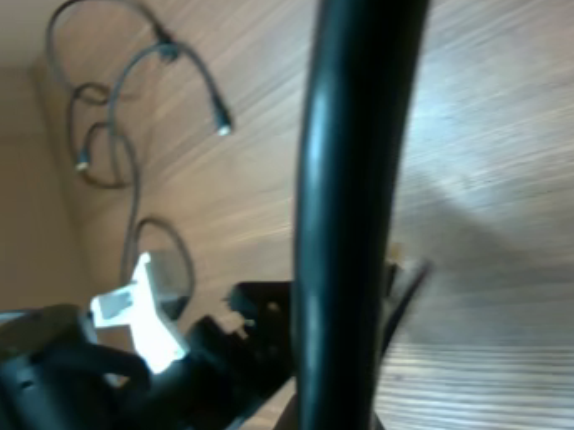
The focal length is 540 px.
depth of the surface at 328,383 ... 2.2in
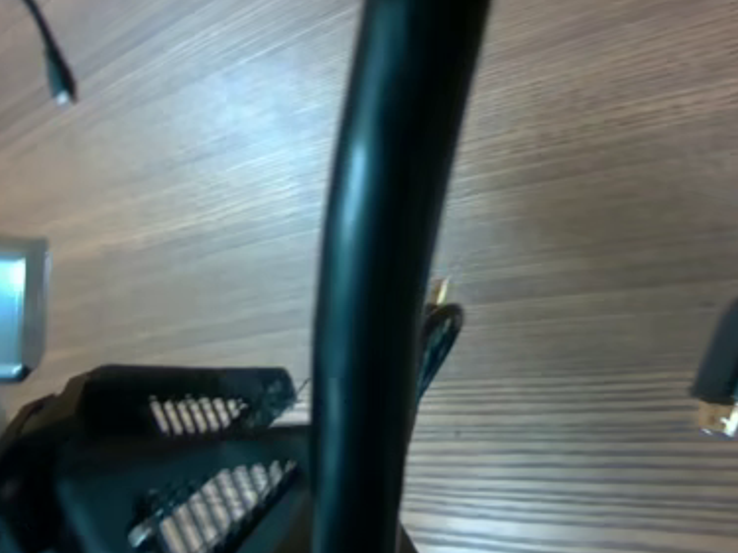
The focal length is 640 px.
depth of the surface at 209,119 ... 17.6in
